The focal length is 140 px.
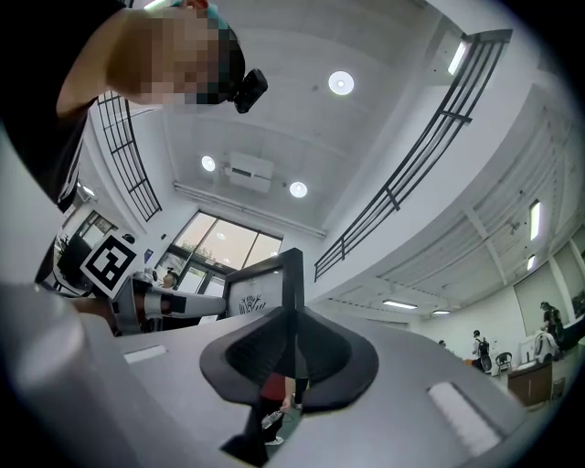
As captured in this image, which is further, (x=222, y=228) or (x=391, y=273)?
(x=222, y=228)

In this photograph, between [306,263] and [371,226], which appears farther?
[306,263]

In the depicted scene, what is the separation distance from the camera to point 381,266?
1.70 metres

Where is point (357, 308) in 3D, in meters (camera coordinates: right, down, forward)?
(2.201, 2.348, 3.924)

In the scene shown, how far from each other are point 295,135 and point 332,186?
2.06 m

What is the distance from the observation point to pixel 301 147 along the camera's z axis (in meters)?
3.91

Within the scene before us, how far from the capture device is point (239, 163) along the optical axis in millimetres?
4051

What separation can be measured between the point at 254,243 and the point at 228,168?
9.034 feet

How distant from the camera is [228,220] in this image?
496.4 centimetres

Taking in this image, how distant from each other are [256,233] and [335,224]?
283.4 centimetres

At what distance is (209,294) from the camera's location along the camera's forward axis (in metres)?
3.39

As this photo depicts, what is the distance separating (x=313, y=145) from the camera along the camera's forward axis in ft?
12.47

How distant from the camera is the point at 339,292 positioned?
2.63 meters

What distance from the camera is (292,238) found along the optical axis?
4.94 metres

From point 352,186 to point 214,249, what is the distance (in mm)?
4624

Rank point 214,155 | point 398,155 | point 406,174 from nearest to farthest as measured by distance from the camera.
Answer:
point 406,174, point 398,155, point 214,155

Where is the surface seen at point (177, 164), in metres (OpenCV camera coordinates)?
(-4.495, -2.860, 4.257)

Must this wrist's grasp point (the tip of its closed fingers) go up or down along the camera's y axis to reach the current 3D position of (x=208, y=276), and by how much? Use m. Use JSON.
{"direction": "down", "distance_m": 1.132}

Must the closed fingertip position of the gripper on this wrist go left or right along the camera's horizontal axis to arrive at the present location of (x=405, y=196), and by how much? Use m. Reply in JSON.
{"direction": "right", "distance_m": 1.671}

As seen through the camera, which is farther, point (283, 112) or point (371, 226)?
point (283, 112)

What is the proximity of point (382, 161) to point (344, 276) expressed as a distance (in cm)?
271.5

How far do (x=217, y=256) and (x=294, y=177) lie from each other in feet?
12.30

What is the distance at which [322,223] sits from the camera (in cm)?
518.6

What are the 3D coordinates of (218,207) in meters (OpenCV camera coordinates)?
(-2.630, -1.083, 4.724)

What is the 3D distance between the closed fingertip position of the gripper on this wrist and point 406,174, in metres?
2.57

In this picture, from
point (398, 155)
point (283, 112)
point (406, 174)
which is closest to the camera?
point (406, 174)

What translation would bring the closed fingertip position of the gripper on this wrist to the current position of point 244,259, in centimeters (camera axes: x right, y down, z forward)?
(-146.5, 68.8, 420.4)
